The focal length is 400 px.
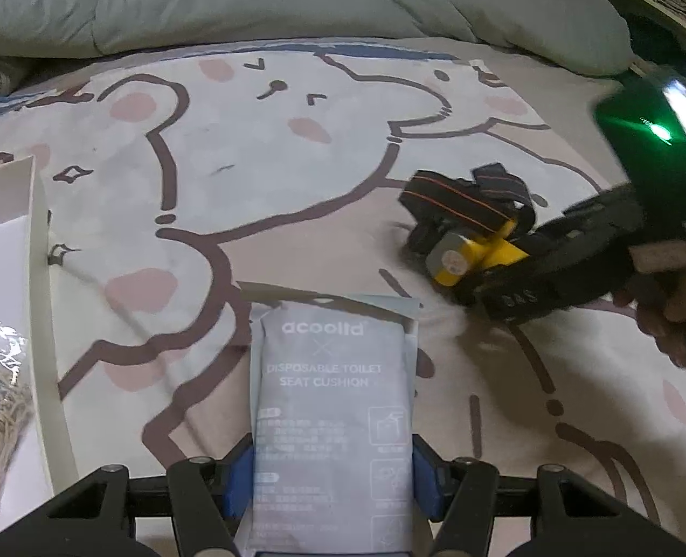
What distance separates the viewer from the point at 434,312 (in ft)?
0.797

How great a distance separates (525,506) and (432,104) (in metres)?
0.456

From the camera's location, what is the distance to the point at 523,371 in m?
0.227

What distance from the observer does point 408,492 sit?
0.118m

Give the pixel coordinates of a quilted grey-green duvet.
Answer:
(226, 4)

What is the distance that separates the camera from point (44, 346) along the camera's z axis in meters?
0.158

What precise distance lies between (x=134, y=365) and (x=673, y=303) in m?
0.268

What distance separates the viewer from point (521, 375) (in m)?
0.225

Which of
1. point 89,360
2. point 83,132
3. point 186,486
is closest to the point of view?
point 186,486

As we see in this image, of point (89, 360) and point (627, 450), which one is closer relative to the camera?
point (89, 360)

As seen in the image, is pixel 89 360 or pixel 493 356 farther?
pixel 493 356

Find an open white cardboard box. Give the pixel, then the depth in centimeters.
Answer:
[40,300], 17.4 centimeters

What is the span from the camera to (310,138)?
13.67 inches

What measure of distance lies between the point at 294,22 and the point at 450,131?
0.332 m

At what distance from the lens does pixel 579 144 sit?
493 millimetres

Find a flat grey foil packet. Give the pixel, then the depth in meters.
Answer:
(331,414), 0.132 meters

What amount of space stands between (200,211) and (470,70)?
46.0 cm

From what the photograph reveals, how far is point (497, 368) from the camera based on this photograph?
8.87 inches

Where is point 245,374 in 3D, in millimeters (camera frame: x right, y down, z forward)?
(-49, 47, 192)

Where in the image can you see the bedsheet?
(279, 171)

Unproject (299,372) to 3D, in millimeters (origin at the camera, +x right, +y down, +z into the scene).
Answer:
(-16, 33, 141)
